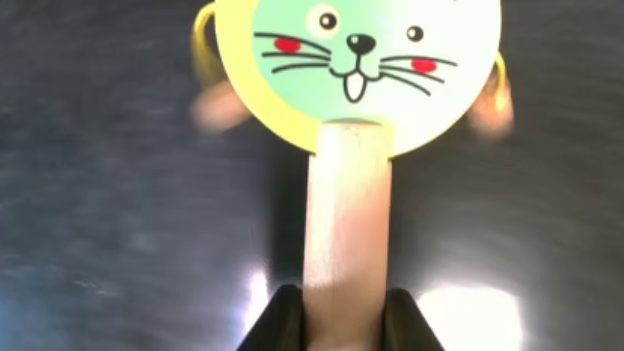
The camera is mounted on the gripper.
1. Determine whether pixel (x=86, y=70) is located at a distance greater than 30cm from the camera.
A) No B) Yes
A)
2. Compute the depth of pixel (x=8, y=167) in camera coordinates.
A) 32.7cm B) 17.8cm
B)
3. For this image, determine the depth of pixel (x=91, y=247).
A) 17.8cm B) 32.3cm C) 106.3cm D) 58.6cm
A)
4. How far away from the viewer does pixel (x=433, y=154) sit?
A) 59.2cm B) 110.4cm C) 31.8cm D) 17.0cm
D)
